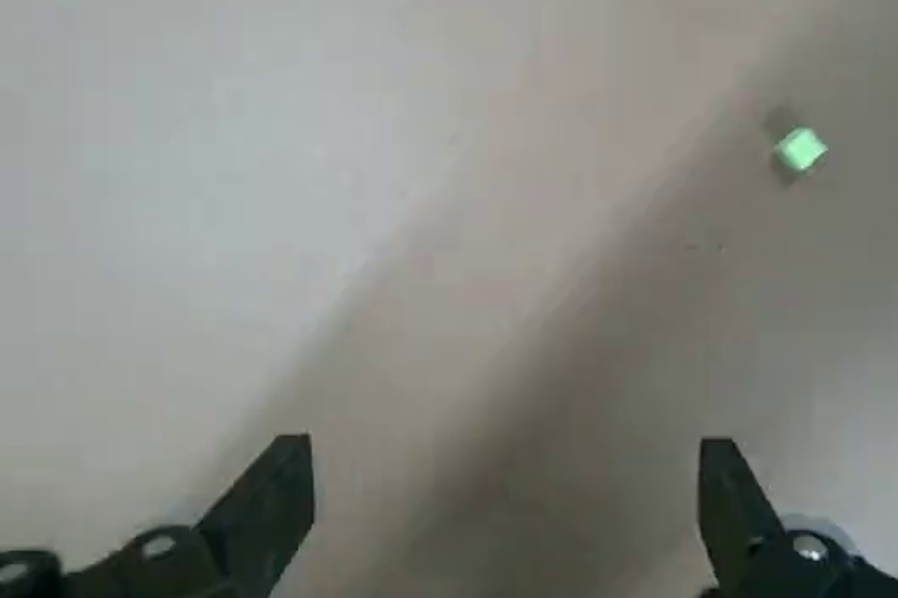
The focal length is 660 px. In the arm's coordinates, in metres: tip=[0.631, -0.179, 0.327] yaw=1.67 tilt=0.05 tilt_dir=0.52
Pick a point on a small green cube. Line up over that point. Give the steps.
Small green cube: at (800, 149)
Spot straight below the gripper: (532, 227)
Error right in the picture ≈ 0.187 m
Error up in the picture ≈ 0.057 m
Picture right, in the arm's axes = (cos(yaw), sin(yaw)) = (cos(1.67), sin(1.67)) = (-0.099, 0.995)
Picture up, in the arm's axes = (-sin(yaw), cos(yaw)) = (-0.995, -0.099)
Move = error right × picture right + error up × picture up = 0.187 × (-0.099, 0.995) + 0.057 × (-0.995, -0.099) = (-0.075, 0.180) m
New position = tip + move = (0.631, -0.179) + (-0.075, 0.180) = (0.556, 0.001) m
Distance to move = √((-0.075)² + 0.180²) = 0.195 m
Already lined up (within 0.02 m)? 0.195 ≥ 0.02, so no
